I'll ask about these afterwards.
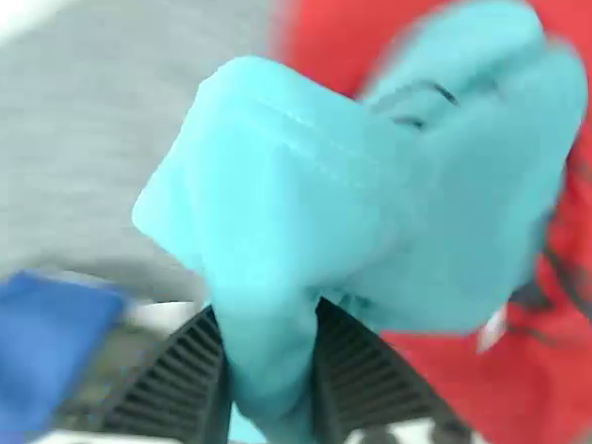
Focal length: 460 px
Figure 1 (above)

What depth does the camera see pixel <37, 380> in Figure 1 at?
Roughly 8.8 in
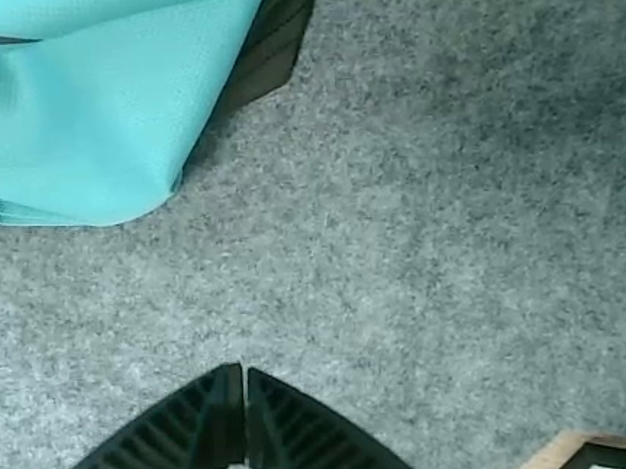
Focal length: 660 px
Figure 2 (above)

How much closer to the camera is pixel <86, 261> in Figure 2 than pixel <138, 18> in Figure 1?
3.5 in
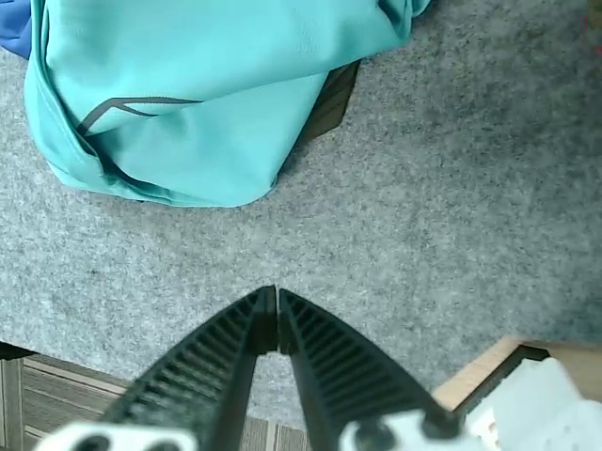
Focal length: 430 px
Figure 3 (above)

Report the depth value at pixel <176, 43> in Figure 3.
Roughly 7.2 in
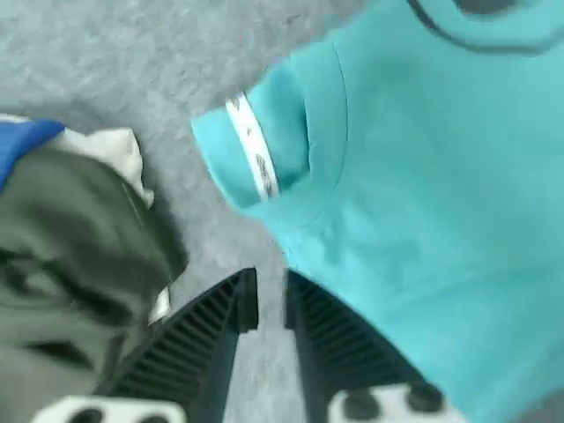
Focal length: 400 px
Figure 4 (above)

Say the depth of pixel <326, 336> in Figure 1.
Roughly 4.2 in
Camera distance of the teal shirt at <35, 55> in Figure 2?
Roughly 6.9 in
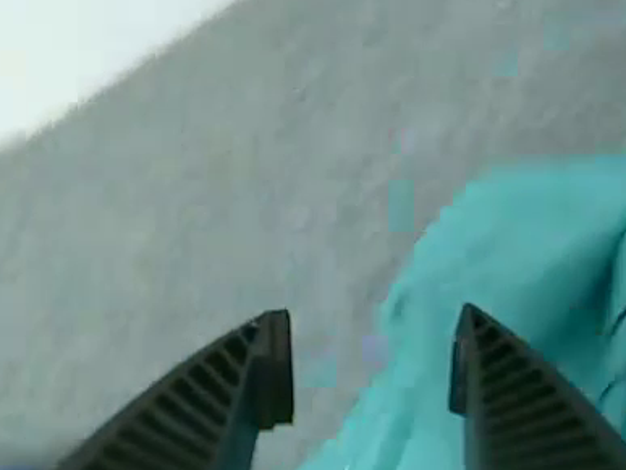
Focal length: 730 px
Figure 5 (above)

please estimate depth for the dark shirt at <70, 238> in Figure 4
Roughly 6.8 in
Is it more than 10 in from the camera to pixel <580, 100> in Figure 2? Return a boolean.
False
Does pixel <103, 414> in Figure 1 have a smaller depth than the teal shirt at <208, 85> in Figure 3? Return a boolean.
True
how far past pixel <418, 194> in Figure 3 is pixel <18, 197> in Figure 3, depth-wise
Roughly 3.5 in
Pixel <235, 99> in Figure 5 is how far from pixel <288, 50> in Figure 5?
Roughly 1.4 in
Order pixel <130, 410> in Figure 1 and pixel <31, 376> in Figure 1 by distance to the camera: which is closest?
Pixel <130, 410> in Figure 1
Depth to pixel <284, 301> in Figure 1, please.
Roughly 3.7 in
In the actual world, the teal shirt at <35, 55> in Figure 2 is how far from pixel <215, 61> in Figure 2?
Roughly 1.9 in
